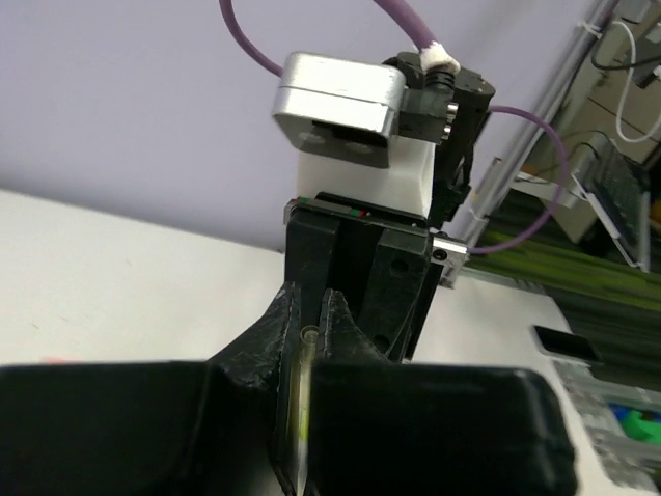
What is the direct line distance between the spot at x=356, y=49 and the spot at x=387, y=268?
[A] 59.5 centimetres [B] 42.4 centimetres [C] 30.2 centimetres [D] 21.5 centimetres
A
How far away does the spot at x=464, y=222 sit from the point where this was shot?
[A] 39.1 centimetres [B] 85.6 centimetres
B
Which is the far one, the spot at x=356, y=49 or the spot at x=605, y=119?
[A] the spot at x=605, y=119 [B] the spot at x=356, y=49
A
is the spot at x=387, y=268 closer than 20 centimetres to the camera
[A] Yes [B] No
A
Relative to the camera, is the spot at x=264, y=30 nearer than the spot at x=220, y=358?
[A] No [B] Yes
A
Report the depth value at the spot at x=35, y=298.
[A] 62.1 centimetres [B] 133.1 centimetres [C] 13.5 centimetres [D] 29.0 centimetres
A
